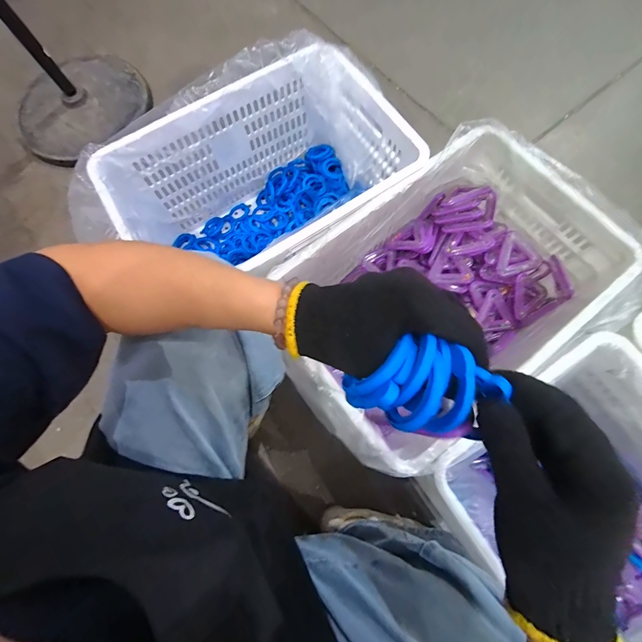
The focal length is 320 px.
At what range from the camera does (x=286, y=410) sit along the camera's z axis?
0.73 m

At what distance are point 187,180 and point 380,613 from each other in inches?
32.74

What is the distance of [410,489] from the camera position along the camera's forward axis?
70.8 cm

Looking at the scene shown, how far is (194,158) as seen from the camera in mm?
704

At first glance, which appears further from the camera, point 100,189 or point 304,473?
point 304,473

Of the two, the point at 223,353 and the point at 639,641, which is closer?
the point at 223,353

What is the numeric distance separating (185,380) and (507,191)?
2.206 feet

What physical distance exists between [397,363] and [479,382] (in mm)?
57

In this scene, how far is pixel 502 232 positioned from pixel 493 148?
0.534 feet

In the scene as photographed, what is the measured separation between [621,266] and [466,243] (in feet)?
0.83

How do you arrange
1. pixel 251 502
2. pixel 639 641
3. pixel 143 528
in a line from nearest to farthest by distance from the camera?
pixel 143 528 < pixel 251 502 < pixel 639 641

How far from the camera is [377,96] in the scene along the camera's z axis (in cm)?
61.2

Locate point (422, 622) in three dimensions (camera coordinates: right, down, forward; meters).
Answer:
(0.096, 0.283, 0.303)

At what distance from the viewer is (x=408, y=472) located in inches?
16.97

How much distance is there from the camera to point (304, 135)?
0.83 metres

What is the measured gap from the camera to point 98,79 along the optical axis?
1.00 metres

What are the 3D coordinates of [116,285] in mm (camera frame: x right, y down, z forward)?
(-160, -28, 251)

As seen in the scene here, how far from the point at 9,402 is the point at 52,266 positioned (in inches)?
4.36

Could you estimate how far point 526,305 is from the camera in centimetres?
67.9

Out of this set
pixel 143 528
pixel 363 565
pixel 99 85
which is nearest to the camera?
pixel 143 528

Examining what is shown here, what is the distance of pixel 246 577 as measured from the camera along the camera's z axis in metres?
0.28

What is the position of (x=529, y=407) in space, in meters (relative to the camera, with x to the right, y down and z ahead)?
(0.125, 0.052, 0.193)

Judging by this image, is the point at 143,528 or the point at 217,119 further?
the point at 217,119
